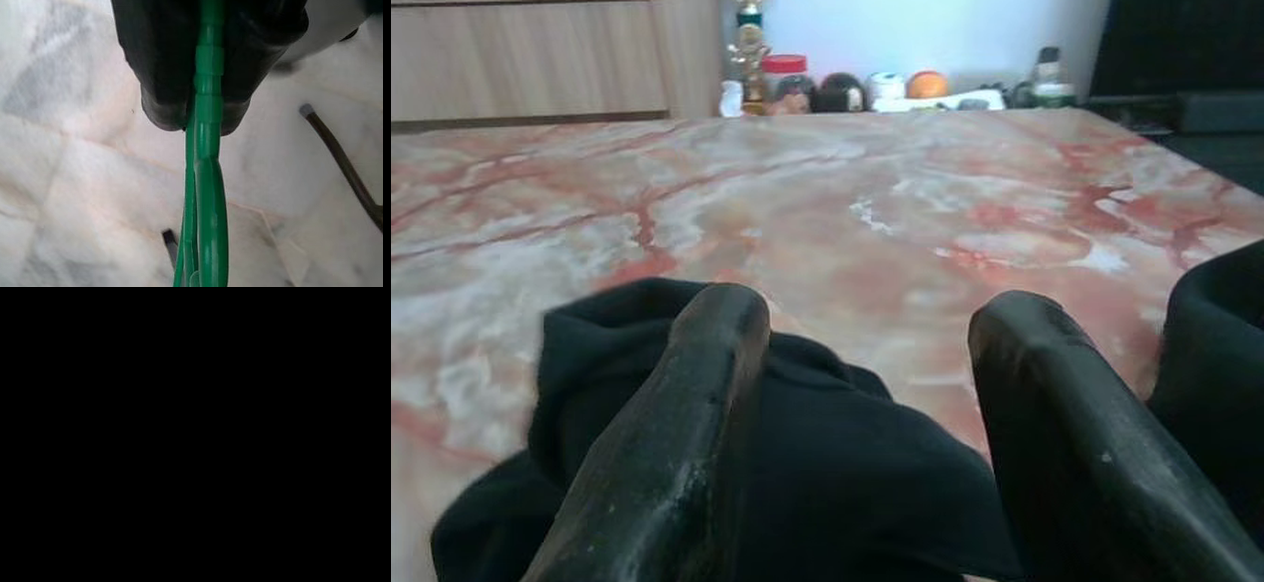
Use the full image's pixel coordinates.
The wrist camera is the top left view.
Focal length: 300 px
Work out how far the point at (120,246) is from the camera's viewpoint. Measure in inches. 23.5
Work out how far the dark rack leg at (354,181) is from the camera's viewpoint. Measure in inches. 23.5
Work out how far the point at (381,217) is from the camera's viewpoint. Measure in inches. 23.8
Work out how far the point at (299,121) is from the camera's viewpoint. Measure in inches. 23.3
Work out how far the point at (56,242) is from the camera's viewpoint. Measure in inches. 23.2
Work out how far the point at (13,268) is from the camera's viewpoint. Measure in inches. 23.2
